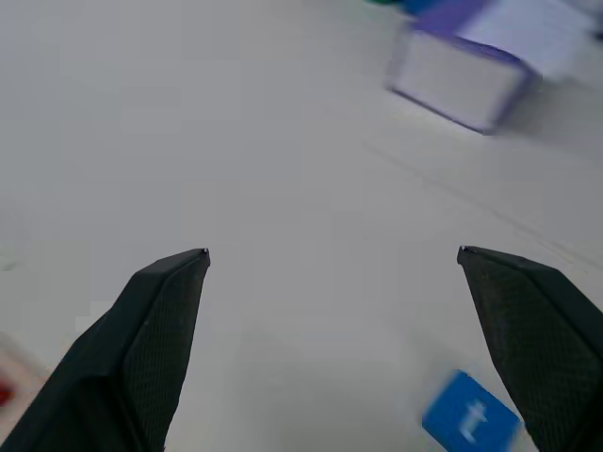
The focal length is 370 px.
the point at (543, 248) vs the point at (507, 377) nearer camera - The point at (507, 377)
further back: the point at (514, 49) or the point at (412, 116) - The point at (412, 116)
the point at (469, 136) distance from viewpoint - 12 inches
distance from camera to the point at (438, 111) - 13 inches
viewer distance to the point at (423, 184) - 11 inches
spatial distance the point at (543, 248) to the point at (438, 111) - 6 inches
